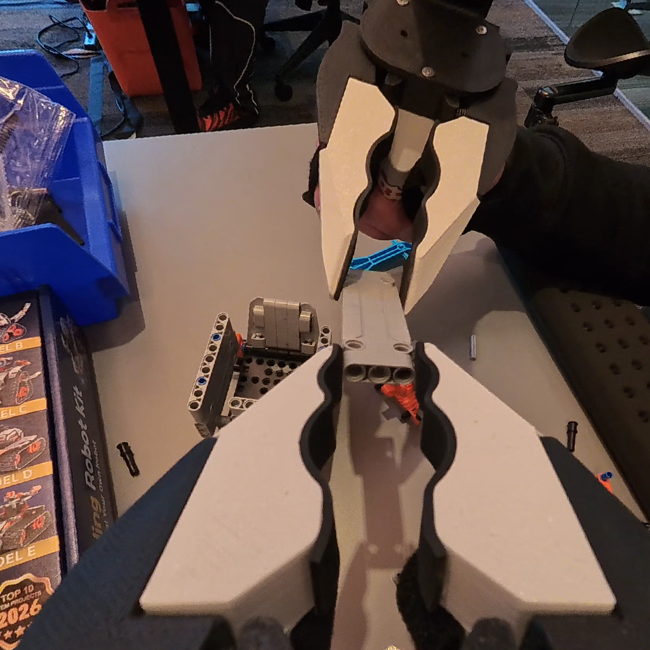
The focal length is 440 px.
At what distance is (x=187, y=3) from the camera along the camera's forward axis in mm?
2358

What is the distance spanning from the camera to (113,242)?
0.38m

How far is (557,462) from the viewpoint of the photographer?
0.08m

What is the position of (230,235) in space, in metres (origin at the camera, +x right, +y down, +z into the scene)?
(-0.083, -0.077, 0.448)

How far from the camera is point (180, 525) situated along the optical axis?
0.07 metres

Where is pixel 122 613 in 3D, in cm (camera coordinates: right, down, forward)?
(-2.8, 4.1, 6.0)

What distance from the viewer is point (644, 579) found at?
0.177ft

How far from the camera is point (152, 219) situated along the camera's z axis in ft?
1.51

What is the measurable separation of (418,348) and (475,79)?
15.7 cm

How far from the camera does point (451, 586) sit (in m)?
0.06

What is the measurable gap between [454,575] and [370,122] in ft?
0.65

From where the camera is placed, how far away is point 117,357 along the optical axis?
1.190ft

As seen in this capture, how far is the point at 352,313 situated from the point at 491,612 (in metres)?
0.12

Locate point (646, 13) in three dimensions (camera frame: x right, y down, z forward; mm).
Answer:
(1888, -1764, 2638)

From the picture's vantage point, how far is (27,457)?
0.824 ft
